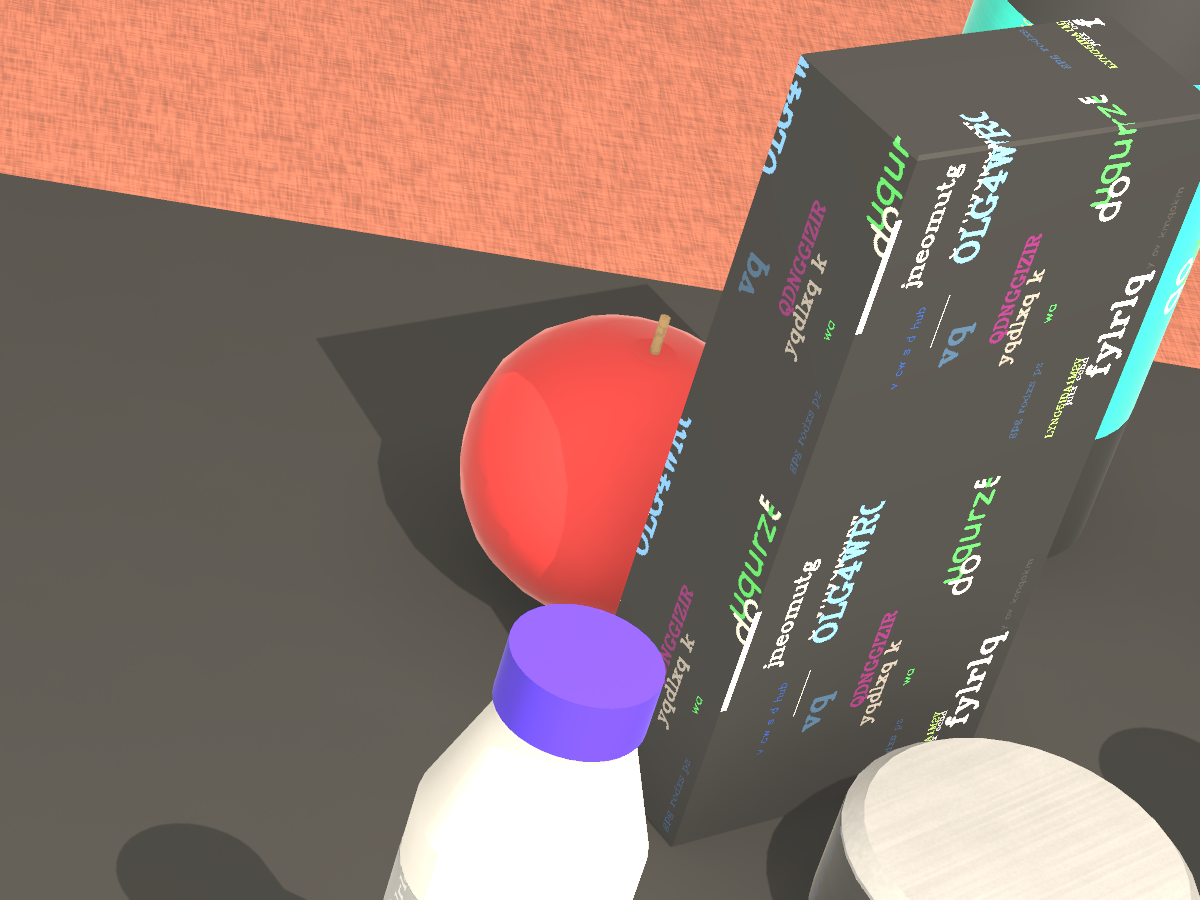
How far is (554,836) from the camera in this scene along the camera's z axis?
0.718m

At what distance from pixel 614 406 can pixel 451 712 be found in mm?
82

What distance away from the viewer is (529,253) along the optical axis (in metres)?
2.759

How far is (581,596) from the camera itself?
0.928 meters

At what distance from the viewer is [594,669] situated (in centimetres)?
71.4

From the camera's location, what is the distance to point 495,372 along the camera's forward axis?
3.091ft

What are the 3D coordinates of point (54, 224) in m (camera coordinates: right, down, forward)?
(-0.146, -0.060, 1.038)

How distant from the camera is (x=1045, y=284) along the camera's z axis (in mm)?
841

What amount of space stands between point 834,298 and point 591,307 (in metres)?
0.262

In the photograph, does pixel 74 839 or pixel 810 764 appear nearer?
pixel 74 839

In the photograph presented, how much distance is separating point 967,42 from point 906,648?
14.9 centimetres

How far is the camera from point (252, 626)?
921 mm

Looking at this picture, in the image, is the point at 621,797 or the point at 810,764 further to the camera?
the point at 810,764

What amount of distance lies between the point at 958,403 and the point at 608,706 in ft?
0.568

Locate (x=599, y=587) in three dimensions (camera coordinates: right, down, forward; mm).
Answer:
(0, 33, 925)

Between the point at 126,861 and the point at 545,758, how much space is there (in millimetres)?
162

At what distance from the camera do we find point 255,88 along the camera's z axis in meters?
2.846

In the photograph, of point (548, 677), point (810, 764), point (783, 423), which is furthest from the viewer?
point (810, 764)

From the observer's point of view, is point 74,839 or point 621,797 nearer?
point 621,797

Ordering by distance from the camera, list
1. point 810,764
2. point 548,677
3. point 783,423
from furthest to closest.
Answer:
point 810,764 > point 783,423 > point 548,677

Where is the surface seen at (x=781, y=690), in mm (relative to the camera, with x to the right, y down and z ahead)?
(41, 55, 880)

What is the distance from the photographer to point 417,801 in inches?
28.96

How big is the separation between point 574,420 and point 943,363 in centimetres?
11.2
